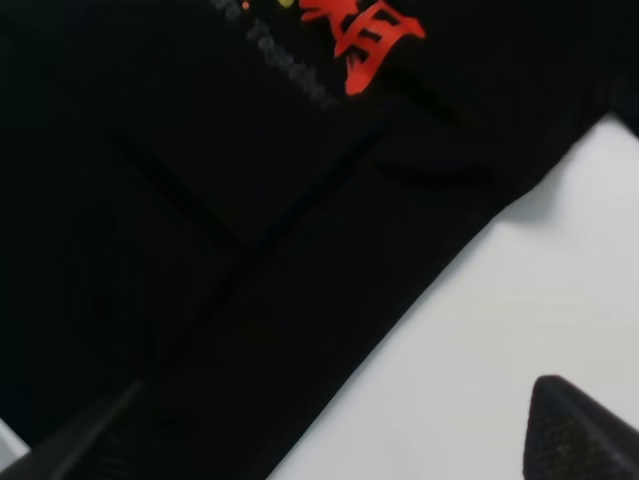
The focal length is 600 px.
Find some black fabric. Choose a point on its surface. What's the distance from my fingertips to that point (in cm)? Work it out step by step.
Where the fingertips would meet: at (340, 398), depth ~ 12.0 cm
Black fabric: at (225, 222), depth ~ 32.7 cm
Ahead = object depth - fingertip depth = 32.7 - 12.0 = 20.7 cm
Right of the fingertips ~ -5.5 cm
Down from the fingertips ~ -4.2 cm
Straight-line distance = sqrt(ahead**2 + right**2 + down**2) = sqrt(20.7**2 + (-5.5)**2 + (-4.2)**2) = 21.8 cm
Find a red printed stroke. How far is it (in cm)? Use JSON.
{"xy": [357, 70], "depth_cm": 34.2}
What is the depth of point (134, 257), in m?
0.327
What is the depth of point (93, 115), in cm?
33.6
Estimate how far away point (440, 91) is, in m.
0.342
